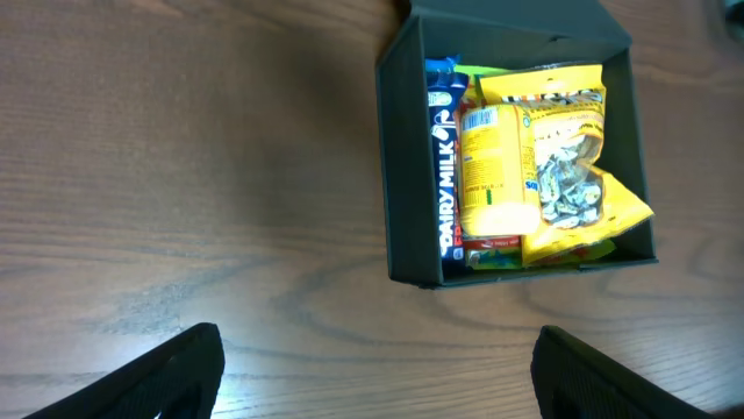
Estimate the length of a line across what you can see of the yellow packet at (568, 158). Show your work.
Physical size ~ 14.9 cm
Opposite edges: (547, 69), (589, 243)
Apparent size = sqrt((589 - 547)**2 + (243 - 69)**2) = 179 px
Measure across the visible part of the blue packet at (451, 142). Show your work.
Physical size ~ 15.7 cm
Opposite edges: (446, 58), (459, 264)
Apparent size = sqrt((459 - 446)**2 + (264 - 58)**2) = 206 px
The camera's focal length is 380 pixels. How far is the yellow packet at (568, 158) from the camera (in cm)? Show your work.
Distance from the camera = focal length * physical size / apparent size = 380 * 14.9 / 179 = 31.6 cm
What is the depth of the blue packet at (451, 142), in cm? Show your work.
Distance from the camera = focal length * physical size / apparent size = 380 * 15.7 / 206 = 29.0 cm
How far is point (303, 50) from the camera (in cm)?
30.4
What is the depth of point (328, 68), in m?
0.309
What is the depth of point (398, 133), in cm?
28.7
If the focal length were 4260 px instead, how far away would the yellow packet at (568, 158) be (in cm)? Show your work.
Distance from the camera = focal length * physical size / apparent size = 4260 * 14.9 / 179 = 354.6 cm
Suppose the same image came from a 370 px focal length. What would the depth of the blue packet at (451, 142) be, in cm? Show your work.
Distance from the camera = focal length * physical size / apparent size = 370 * 15.7 / 206 = 28.2 cm
